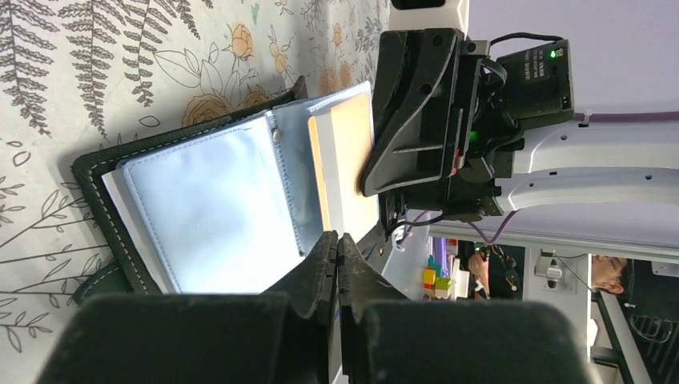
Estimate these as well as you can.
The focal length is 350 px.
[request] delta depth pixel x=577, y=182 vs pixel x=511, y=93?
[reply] 11.6 centimeters
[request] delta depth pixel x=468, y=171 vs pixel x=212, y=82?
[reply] 19.5 centimeters
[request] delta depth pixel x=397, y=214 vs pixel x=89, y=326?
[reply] 46.2 centimeters
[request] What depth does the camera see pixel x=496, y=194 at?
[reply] 44.4 centimeters
